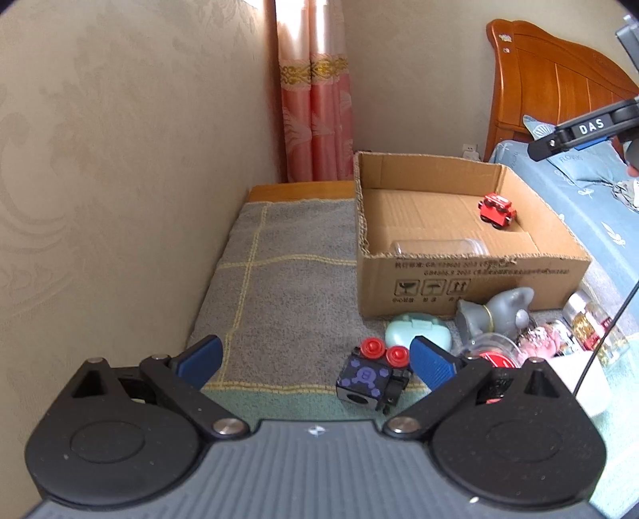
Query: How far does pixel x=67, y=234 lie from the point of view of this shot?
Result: The camera is 12.3 centimetres from pixel x=67, y=234.
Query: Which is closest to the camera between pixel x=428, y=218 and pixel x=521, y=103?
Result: Closer: pixel x=428, y=218
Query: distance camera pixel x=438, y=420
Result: That's 6.0 centimetres.
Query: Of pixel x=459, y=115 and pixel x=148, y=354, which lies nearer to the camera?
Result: pixel x=148, y=354
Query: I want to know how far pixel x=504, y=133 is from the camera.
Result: I'd estimate 105.7 centimetres.
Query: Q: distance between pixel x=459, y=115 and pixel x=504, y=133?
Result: Around 25.0 centimetres.
